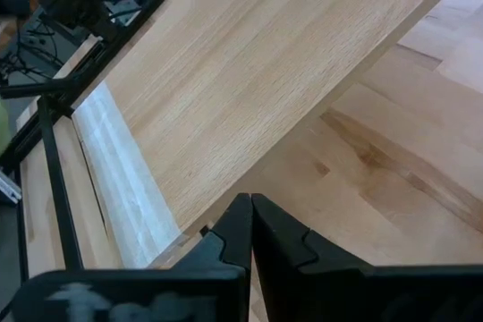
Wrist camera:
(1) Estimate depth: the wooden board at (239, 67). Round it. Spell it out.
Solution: Nineteen centimetres
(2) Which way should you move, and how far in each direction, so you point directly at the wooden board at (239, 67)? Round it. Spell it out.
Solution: Zero centimetres to the left, then five centimetres up
